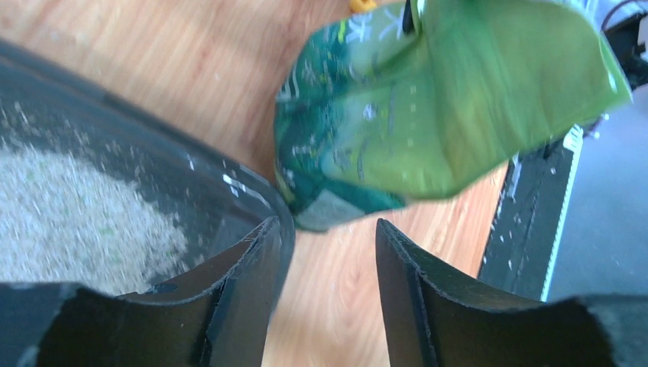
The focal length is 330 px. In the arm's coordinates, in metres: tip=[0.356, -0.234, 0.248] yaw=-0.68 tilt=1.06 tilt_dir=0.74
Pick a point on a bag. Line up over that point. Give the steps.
Bag: pixel (410, 107)
Going straight down, the gripper lands at: (269, 230)
Error right in the picture ≈ 0.062 m
Error up in the picture ≈ 0.076 m
Picture right, in the arm's axes = (cos(yaw), sin(yaw)) = (cos(-0.68), sin(-0.68)) = (0.778, -0.629)
Picture up, in the arm's axes = (-sin(yaw), cos(yaw)) = (0.629, 0.778)
Move = error right × picture right + error up × picture up = 0.062 × (0.778, -0.629) + 0.076 × (0.629, 0.778) = (0.096, 0.020) m
Target = tip + move = (0.356, -0.234) + (0.096, 0.020) = (0.452, -0.214) m
Distance to move = √(0.096² + 0.020²) = 0.098 m
Lined up before the move (within 0.02 m)? 0.098 ≥ 0.02, so no
